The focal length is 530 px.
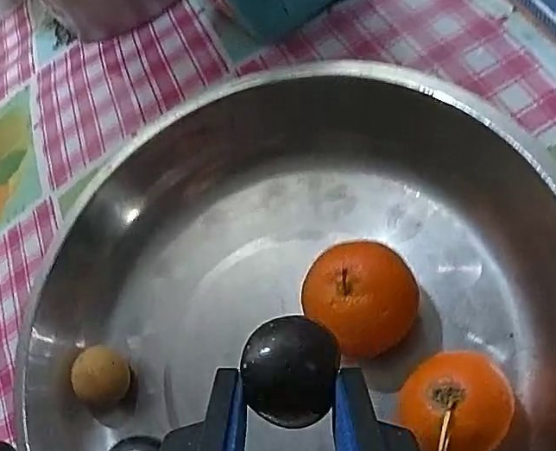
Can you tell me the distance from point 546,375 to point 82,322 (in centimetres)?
18.9

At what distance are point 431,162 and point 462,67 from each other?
0.058 metres

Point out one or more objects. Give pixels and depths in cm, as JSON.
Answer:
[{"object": "dark plum", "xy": [290, 372], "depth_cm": 11.2}, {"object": "smooth brown fruit", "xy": [102, 377], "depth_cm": 20.1}, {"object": "wide steel bowl", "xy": [217, 226], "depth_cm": 23.0}]

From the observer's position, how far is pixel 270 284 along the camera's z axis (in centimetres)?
21.2

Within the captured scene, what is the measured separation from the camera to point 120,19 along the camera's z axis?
0.308m

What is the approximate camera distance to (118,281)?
23.1 centimetres

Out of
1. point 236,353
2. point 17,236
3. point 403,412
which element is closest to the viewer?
point 403,412

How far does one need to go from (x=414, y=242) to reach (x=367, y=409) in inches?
4.17

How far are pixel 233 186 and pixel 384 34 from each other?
0.340ft

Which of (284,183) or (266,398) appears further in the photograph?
(284,183)

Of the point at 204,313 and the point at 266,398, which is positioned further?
the point at 204,313

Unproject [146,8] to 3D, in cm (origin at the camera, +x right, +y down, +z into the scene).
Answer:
(-8.3, -13.7, 30.7)

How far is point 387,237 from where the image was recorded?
0.656ft

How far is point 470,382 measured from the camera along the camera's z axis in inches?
5.56

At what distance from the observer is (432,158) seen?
0.192m

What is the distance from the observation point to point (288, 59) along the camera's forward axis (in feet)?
0.841

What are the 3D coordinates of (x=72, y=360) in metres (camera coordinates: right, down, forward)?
(-0.091, 0.059, 0.216)

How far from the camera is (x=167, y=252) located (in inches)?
9.21
